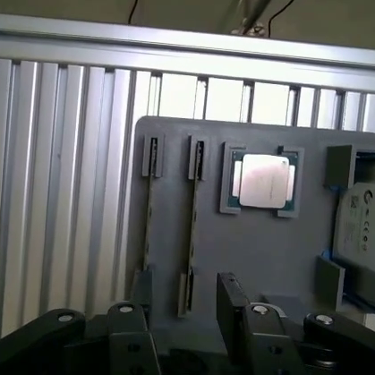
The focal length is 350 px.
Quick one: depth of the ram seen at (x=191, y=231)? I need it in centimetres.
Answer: ~29.3 cm
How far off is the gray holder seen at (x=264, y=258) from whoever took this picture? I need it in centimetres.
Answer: ~30.4 cm
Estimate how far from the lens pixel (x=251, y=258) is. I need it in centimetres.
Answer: ~30.3 cm
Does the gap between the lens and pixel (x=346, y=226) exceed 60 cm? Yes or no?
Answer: no
